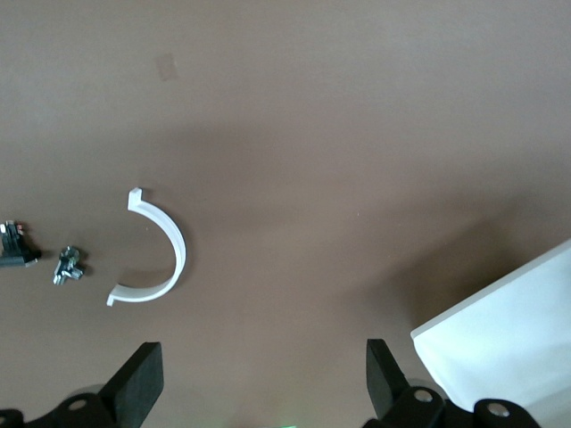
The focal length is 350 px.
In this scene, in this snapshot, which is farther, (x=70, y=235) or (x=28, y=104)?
(x=70, y=235)

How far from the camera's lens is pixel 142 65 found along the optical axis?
1.382ft

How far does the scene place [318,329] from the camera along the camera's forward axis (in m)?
0.566

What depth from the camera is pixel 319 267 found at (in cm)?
52.3

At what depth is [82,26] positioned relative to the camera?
0.406 metres

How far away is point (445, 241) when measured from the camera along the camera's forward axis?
50.6 centimetres

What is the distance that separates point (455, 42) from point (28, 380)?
2.790 feet

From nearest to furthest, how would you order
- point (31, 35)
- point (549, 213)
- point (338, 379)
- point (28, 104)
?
point (31, 35)
point (28, 104)
point (549, 213)
point (338, 379)

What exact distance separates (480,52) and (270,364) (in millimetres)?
553

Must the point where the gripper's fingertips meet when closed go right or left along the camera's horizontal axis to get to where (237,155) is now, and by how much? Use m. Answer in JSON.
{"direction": "left", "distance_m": 0.057}

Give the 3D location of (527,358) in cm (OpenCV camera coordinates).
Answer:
(32.1, 18.9, 46.0)

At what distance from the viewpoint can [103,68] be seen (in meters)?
0.423

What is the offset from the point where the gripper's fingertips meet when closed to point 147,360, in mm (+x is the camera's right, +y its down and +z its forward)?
(-45, -6, -29)

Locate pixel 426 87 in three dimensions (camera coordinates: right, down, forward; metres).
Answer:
(0.173, -0.163, 0.429)

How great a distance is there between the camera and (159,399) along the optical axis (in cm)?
62.7

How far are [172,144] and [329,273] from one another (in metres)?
0.291

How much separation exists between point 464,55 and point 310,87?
19.0 centimetres

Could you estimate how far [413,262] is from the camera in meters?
0.520

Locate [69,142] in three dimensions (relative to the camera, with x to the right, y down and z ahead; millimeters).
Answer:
(-292, -101, 456)

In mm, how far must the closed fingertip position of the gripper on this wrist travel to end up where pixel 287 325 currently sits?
416

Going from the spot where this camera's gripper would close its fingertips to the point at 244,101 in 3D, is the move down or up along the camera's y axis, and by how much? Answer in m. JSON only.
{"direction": "up", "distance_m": 0.210}

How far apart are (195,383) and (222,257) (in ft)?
0.864

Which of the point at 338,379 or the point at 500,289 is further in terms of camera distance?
the point at 338,379

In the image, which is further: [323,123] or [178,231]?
[178,231]

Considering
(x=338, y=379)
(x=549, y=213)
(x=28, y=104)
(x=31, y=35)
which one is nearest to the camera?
(x=31, y=35)

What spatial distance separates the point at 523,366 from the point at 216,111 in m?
0.529

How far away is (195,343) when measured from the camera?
22.75 inches
